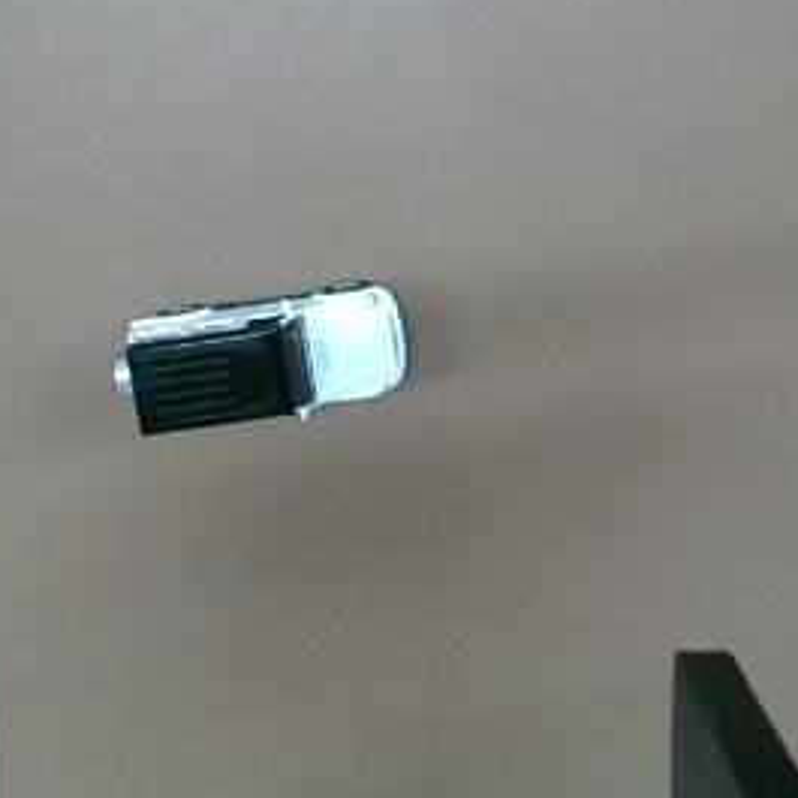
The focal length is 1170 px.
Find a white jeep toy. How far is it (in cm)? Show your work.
Pixel: (266, 359)
Endpoints: (115, 380), (407, 339)
Span in the image = sqrt((407 - 115)**2 + (380 - 339)**2) = 295 px
Real span ~ 13.3 cm
Depth = focal length * real span / span in the image = 1170 * 13.3 / 295 = 52.7 cm
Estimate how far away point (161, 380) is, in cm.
52.0
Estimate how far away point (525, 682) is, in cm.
58.8
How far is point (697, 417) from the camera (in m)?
0.569
